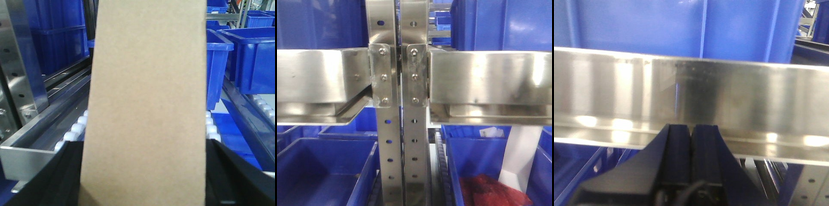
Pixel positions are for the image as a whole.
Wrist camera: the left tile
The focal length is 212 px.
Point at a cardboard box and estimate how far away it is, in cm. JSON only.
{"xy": [146, 107], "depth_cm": 8.6}
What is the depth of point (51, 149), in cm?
44.2
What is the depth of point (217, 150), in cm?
10.0
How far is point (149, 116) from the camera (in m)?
0.086
